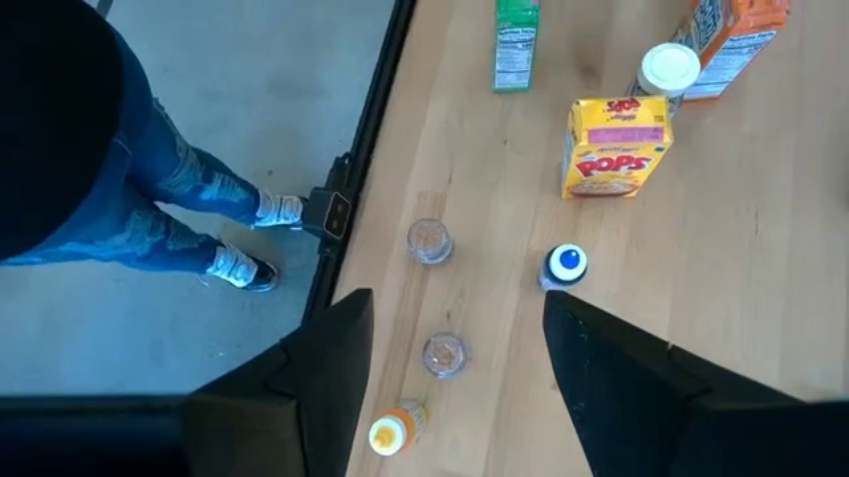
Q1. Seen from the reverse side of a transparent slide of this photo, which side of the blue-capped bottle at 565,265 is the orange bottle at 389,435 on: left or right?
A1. Right

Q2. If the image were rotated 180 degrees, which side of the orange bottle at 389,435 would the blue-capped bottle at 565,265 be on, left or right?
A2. Left

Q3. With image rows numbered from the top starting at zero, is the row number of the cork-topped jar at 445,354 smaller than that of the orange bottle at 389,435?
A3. Yes

